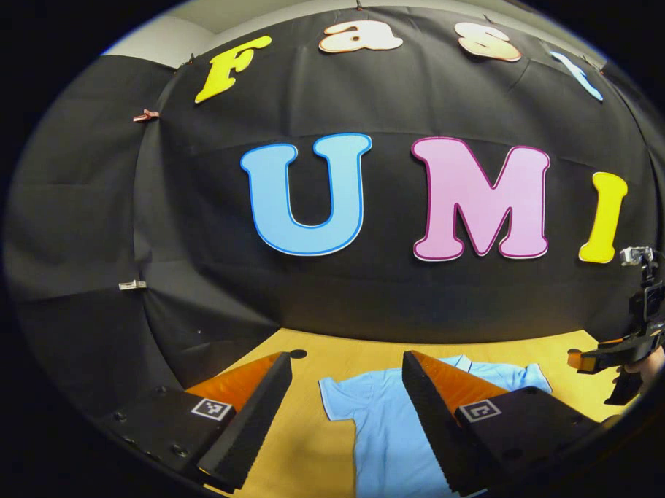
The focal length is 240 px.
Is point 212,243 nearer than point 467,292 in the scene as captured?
No

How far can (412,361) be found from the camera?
125 millimetres

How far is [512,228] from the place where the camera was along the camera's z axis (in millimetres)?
401

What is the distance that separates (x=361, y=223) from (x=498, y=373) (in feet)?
1.80

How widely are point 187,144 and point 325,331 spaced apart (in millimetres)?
876

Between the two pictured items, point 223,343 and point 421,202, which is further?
point 223,343

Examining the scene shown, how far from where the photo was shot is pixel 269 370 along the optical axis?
117 millimetres

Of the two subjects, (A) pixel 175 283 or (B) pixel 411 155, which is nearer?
(B) pixel 411 155

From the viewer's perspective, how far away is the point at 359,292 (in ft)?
1.89

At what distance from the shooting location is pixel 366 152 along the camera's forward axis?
473 millimetres

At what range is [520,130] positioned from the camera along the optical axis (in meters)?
0.35

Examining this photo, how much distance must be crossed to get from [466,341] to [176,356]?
0.97 meters

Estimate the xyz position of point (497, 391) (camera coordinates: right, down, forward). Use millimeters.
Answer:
(76, 77, 69)

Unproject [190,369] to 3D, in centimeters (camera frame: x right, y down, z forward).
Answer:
(-53.3, 49.7, 63.5)

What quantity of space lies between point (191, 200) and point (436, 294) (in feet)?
2.60

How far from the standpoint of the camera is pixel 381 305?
580 mm

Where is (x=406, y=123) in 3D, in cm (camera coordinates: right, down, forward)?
(16.0, -32.2, 43.6)

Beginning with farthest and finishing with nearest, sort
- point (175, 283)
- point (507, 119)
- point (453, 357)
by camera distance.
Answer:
point (175, 283) > point (453, 357) > point (507, 119)

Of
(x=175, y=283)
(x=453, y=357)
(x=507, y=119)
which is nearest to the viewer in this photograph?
(x=507, y=119)

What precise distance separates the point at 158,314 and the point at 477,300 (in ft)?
3.20

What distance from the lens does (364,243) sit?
1.708ft

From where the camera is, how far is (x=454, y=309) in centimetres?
51.8

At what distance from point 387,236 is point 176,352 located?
83.1 cm
